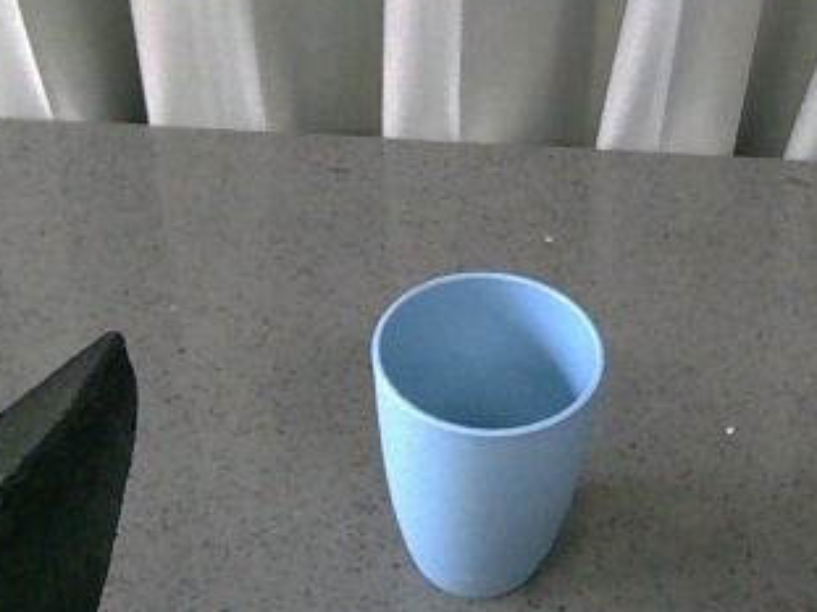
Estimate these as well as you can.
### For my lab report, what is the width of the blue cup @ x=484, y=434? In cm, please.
7.1 centimeters.

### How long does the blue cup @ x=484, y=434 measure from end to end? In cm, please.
12.0 centimeters.

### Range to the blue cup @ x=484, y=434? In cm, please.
32.3 centimeters.

